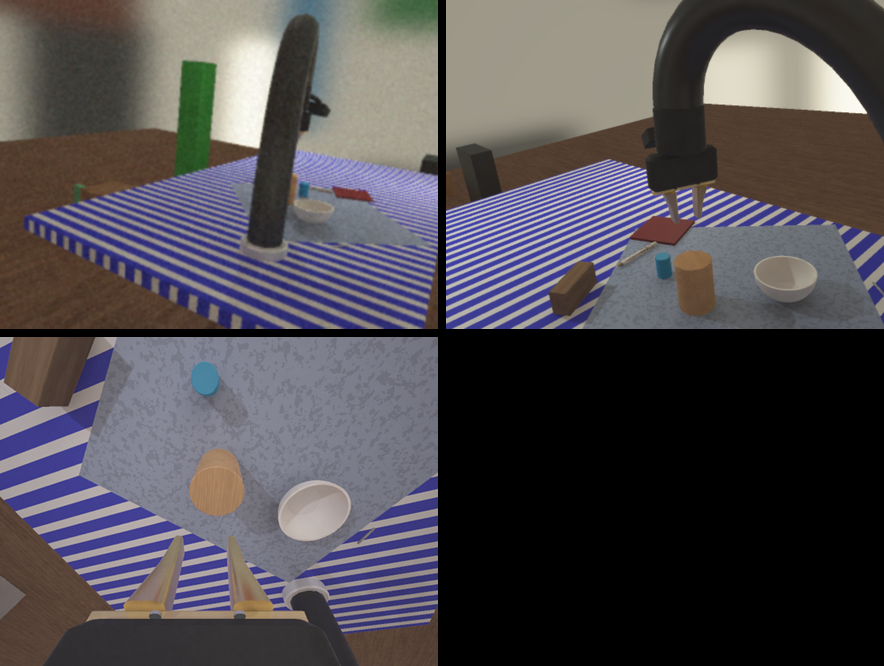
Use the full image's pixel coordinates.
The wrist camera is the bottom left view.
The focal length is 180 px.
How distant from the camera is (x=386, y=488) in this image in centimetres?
25.9

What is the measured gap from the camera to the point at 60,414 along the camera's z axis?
223mm

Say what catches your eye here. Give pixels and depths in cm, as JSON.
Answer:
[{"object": "bowl", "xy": [313, 509], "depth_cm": 27.6}, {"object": "cylinder", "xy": [217, 483], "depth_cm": 17.7}, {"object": "block", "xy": [47, 368], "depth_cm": 16.5}]

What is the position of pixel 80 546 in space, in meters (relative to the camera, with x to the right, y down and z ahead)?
(-0.264, 0.085, 0.332)

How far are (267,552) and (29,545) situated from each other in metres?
1.83

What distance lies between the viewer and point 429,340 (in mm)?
180

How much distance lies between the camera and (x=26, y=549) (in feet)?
4.42

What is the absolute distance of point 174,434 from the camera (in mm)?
230

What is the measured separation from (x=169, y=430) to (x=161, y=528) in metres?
0.17

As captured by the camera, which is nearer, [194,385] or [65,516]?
[194,385]

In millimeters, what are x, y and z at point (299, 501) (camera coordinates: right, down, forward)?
(124, 1, 269)

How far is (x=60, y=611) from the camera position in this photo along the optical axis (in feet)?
5.72

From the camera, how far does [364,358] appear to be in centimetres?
18.8

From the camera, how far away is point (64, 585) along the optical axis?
1546mm

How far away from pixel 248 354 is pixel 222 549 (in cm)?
28.3

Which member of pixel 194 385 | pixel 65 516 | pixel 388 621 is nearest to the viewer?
pixel 194 385

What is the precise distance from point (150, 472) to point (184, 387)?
12.0cm

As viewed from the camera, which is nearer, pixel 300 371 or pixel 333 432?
pixel 300 371
